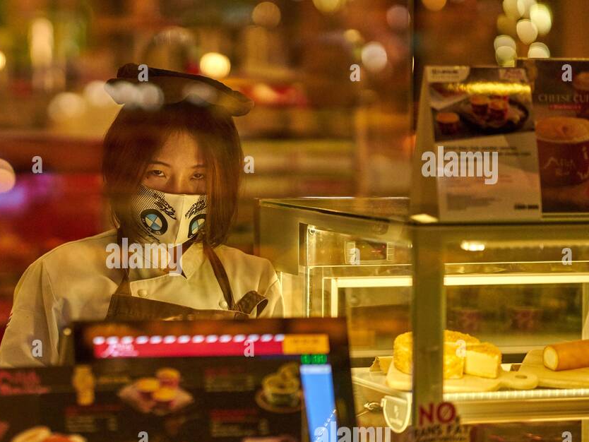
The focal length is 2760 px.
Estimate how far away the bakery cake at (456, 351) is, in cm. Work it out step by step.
Edges: (392, 354), (501, 354)
Real size: about 13.6 cm
Size in the image = 501 - 392 = 109 px
Distance from the camera = focal length * real size / size in the image = 2760 * 13.6 / 109 = 344.4 cm
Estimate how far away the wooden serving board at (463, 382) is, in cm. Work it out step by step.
Edges: (385, 376), (537, 386)
Real size: about 18.7 cm
Size in the image = sqrt((537 - 385)^2 + (386 - 376)^2) = 152 px
Distance from the camera = focal length * real size / size in the image = 2760 * 18.7 / 152 = 339.6 cm
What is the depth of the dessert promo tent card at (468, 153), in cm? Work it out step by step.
Edges: (475, 66), (475, 222)
Real size: about 18.1 cm
Size in the image = 222 - 66 = 156 px
Distance from the camera = focal length * real size / size in the image = 2760 * 18.1 / 156 = 320.2 cm
